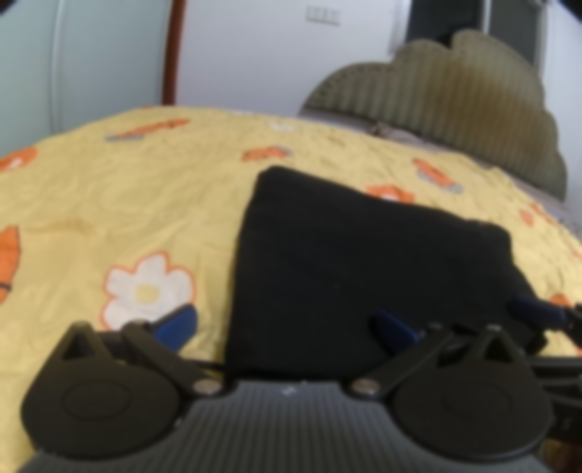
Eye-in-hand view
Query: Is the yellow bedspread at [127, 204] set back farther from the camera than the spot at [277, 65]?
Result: no
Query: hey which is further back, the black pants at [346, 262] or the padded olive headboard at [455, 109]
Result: padded olive headboard
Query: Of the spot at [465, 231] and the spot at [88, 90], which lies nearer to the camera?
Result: spot at [465, 231]
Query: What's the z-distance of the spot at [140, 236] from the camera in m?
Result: 0.180
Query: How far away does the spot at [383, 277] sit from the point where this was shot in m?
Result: 0.159
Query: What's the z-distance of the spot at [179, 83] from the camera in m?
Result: 1.205
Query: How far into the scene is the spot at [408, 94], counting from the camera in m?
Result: 1.120
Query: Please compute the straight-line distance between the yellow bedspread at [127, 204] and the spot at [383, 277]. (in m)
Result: 0.222
